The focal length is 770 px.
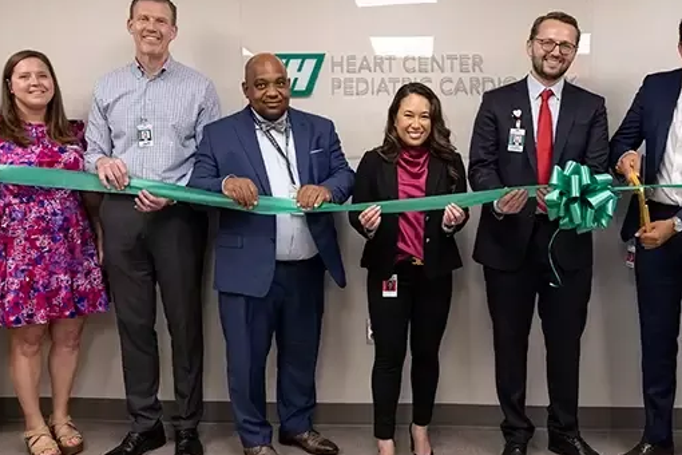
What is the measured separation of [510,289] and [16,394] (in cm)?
245

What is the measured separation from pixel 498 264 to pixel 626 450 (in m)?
1.14

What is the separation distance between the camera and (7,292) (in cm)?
337

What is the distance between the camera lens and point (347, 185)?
3.31 meters

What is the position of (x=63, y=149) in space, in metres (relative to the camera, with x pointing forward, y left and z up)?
(3.46, 1.20, 0.34)

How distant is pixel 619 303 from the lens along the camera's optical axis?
3725 millimetres

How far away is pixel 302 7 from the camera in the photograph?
12.5 ft

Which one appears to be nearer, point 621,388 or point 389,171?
point 389,171

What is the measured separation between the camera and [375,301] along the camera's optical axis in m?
3.15

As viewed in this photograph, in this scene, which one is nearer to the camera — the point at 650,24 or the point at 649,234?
the point at 649,234

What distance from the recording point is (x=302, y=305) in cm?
344

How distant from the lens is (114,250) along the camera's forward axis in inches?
136

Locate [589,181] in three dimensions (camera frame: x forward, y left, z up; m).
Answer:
(2.78, -0.91, 0.17)

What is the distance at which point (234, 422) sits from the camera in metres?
3.88

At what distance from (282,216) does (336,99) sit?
0.80 metres

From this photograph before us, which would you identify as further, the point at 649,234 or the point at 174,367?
the point at 174,367

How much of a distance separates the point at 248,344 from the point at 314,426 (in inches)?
30.5

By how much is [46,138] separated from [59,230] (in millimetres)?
405

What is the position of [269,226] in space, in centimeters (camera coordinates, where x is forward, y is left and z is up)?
(328, 30, 0)

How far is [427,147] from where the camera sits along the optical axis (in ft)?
10.4

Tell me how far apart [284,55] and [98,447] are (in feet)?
6.77
